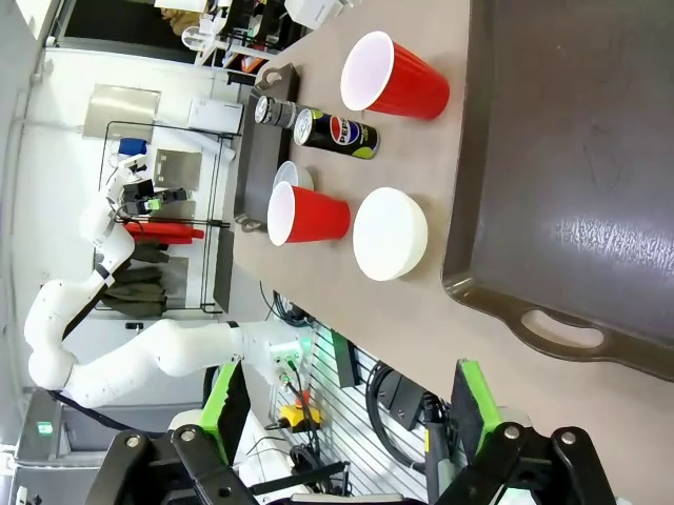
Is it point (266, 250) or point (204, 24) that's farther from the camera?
Point (204, 24) is more distant.
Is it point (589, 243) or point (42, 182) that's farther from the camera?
Point (42, 182) is more distant.
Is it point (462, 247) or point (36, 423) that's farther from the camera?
Point (36, 423) is more distant.
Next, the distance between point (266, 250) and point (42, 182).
Straight line: 177.9 inches.
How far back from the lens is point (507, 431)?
3.5 inches, roughly.
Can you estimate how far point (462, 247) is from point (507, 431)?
Looks like 12.5 inches.
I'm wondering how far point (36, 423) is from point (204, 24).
Just about 196.2 inches.
